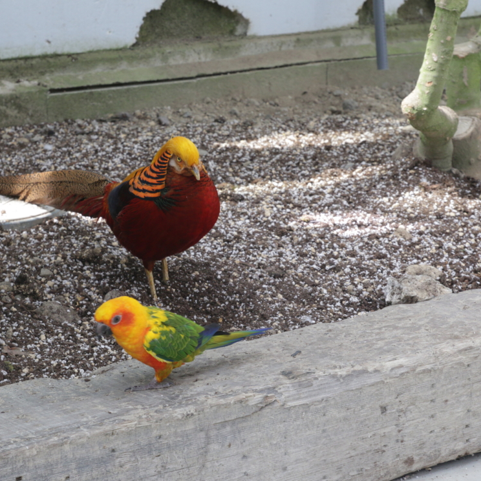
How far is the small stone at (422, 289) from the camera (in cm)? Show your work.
Edges: (384, 294), (451, 289)
Actual size ≈ 26.6 cm
Size in pixels = √((451 - 384)² + (294 - 289)²) = 67 px
Focal length ≈ 690 px
Distance from the camera = focal length × actual size / size in pixels = 690 × 26.6 / 67 = 273.9 cm
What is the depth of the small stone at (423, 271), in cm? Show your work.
Edges: (406, 267), (442, 273)
Actual size ≈ 15.6 cm
Size in pixels = √((442 - 406)² + (273 - 267)²) = 36 px
Distance from the camera = focal length × actual size / size in pixels = 690 × 15.6 / 36 = 299.0 cm
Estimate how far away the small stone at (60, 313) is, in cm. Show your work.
Edges: (38, 307), (79, 319)
Actual size ≈ 16.7 cm
Size in pixels = √((79 - 38)² + (319 - 307)²) = 43 px
Distance from the camera = focal length × actual size / size in pixels = 690 × 16.7 / 43 = 268.0 cm
